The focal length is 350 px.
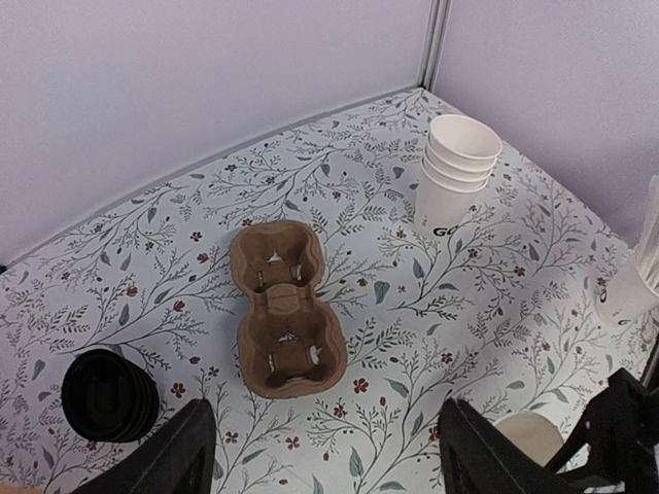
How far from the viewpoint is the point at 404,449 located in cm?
30.8

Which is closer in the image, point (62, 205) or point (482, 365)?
point (482, 365)

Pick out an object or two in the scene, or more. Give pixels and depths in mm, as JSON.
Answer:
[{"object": "cardboard carrier", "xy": [277, 309], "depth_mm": 357}]

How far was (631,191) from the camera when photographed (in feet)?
1.59

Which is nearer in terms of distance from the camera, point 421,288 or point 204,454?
point 204,454

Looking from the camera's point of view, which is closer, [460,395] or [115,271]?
[460,395]

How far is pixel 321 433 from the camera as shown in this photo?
1.043ft

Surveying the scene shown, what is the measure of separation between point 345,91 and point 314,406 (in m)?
0.59

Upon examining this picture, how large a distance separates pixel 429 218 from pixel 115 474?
0.43m

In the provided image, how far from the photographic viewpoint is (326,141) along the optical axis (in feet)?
1.98

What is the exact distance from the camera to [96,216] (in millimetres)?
483

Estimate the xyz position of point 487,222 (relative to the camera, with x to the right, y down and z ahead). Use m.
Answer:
(0.246, -0.029, 0.498)

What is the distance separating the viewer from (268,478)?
0.29 meters

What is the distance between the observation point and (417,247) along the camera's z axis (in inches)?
18.34

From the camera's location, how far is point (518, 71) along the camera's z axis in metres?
0.58

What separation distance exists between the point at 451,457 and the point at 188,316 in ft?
1.21

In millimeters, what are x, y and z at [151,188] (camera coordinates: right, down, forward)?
(-286, -87, 522)

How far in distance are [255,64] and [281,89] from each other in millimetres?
77
